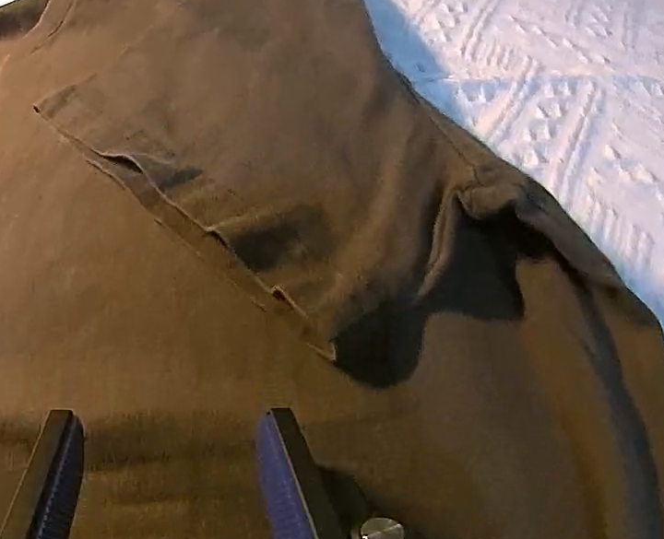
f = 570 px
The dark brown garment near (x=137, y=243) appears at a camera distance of 18 cm.
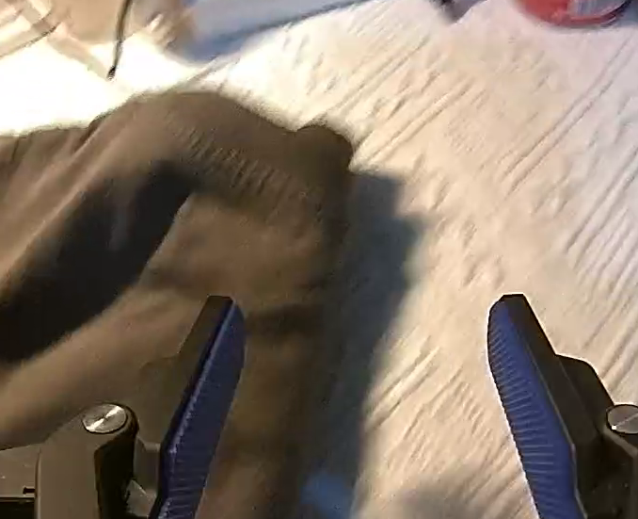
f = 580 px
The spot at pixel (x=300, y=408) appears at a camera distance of 15 cm.
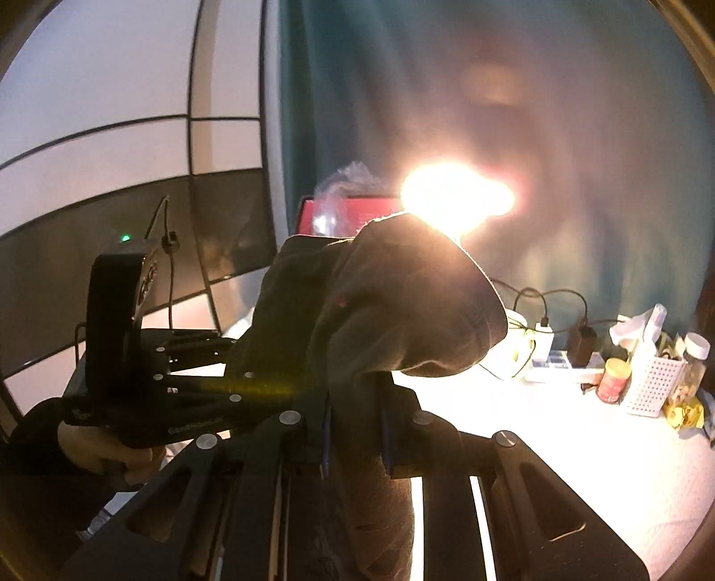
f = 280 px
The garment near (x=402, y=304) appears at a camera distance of 11 cm.
